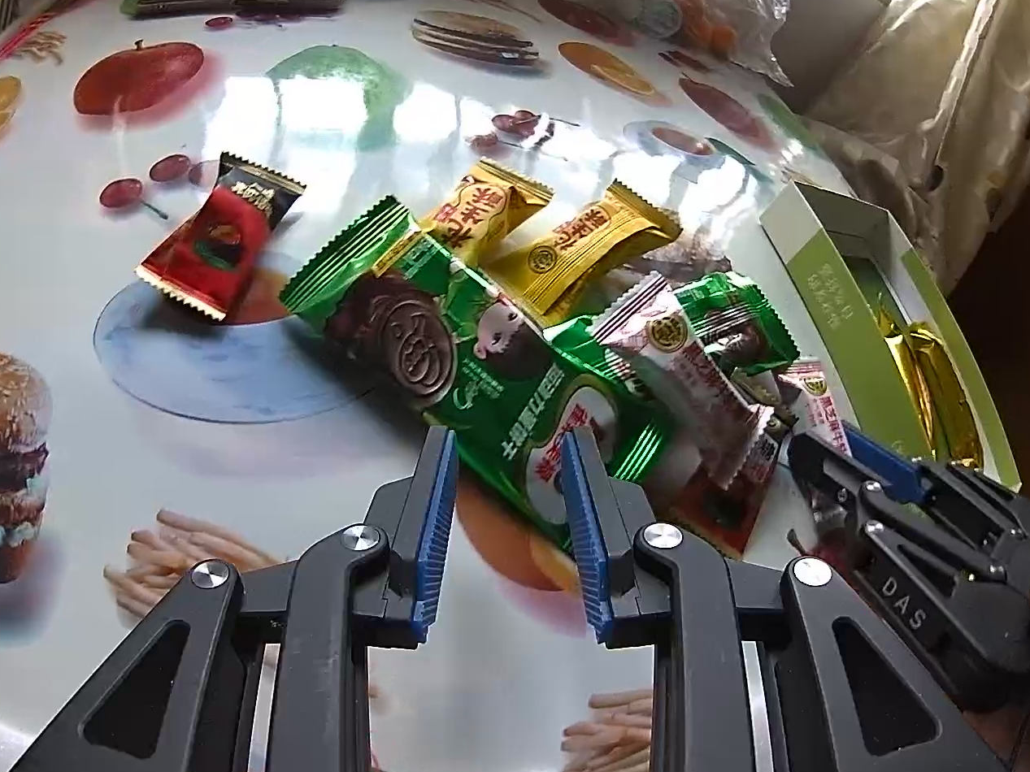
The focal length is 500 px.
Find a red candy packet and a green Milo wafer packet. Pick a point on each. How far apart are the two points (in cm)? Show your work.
Red candy packet: pixel (203, 266), depth ≈ 14.5 cm
Green Milo wafer packet: pixel (384, 288), depth ≈ 15.3 cm
Gap across the image ≈ 6.3 cm
Depth gap = 15.3 − 14.5 = 0.8 cm
Straight-line distance = √(gap across the image² + depth gap²) = √(6.3² + 0.8²) = 6.4 cm
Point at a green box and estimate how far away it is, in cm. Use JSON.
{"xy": [835, 274], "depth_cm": 22.8}
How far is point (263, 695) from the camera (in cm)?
9.2
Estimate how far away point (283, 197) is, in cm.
17.2
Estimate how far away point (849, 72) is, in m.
0.577
